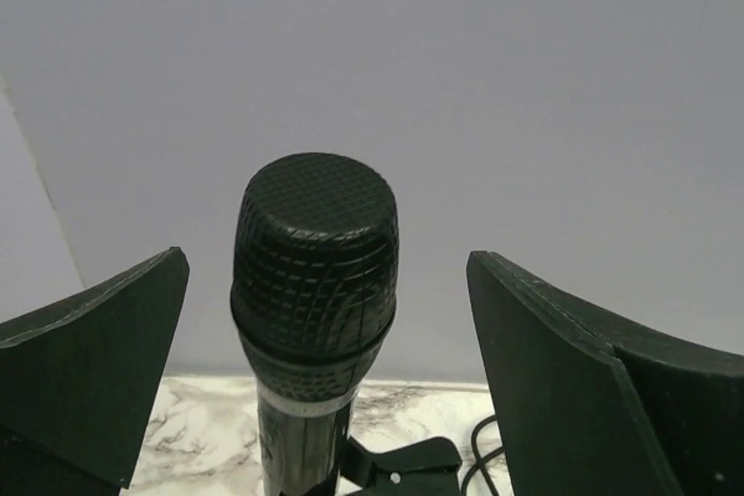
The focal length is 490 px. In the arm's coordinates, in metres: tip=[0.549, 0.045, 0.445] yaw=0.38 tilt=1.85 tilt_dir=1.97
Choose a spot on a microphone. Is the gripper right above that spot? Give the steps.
Microphone: at (313, 300)
Where the gripper would land: (329, 265)
Error right in the image ≈ -0.004 m
Error up in the image ≈ -0.037 m
Image right, in the arm's axes = (cos(yaw), sin(yaw)) = (cos(0.38), sin(0.38)) = (0.929, 0.371)
Image up, in the arm's axes = (-sin(yaw), cos(yaw)) = (-0.371, 0.929)
Move = error right × image right + error up × image up = -0.004 × (0.929, 0.371) + (-0.037) × (-0.371, 0.929) = (0.010, -0.036) m
Target = tip + move = (0.549, 0.045) + (0.010, -0.036) = (0.559, 0.009) m
Distance to move = √(0.010² + (-0.036)²) = 0.037 m
Lined up (within 0.02 m)? 0.037 ≥ 0.02, so no
